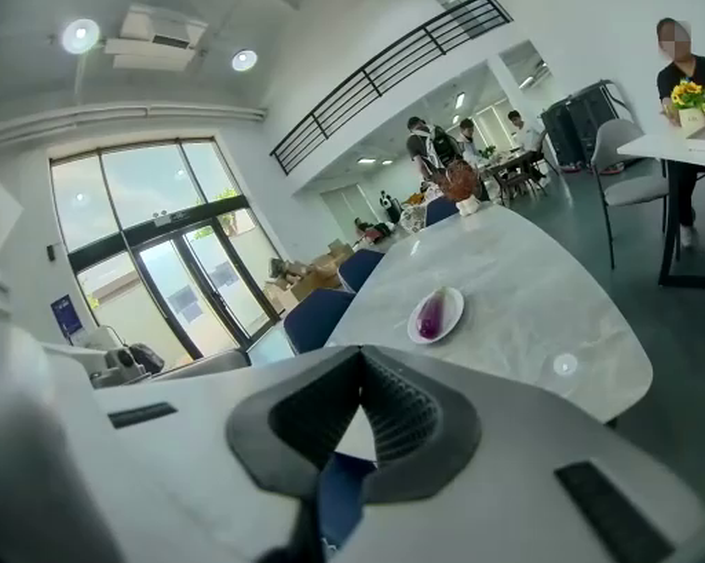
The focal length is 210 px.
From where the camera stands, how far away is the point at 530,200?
226.5 cm

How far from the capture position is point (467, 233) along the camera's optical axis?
2.464 feet

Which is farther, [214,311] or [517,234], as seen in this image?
[214,311]

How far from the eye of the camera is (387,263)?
1.01 metres

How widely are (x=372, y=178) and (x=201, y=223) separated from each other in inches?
242.24

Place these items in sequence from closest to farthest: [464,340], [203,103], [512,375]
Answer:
1. [512,375]
2. [464,340]
3. [203,103]

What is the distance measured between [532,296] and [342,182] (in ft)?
22.88

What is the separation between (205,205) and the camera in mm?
3403

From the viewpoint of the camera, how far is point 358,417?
341 mm

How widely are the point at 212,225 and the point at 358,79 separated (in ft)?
13.66

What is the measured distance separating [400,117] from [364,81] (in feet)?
3.50

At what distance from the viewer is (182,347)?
272.9 centimetres

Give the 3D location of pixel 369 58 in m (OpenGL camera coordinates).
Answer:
(0.283, 4.379, -2.718)

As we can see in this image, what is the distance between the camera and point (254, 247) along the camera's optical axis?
4.18m

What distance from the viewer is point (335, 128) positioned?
3.78 m

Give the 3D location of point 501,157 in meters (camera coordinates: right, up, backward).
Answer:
(1.955, 1.557, -2.023)

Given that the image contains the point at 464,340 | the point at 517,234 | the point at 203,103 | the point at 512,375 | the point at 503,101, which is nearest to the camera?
the point at 512,375

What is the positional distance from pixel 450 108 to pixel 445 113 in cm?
31.4

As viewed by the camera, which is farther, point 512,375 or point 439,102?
point 439,102

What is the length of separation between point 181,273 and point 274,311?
186.3cm

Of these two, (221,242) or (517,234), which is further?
(221,242)

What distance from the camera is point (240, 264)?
3.79 meters

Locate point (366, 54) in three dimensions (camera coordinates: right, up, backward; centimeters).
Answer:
(22.6, 448.0, -268.2)
